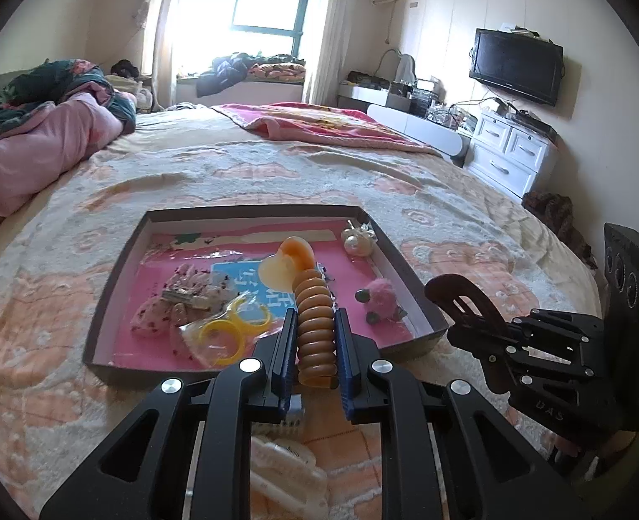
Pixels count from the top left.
(1) Where in the image can you see the dark tray?
Solution: 107,291
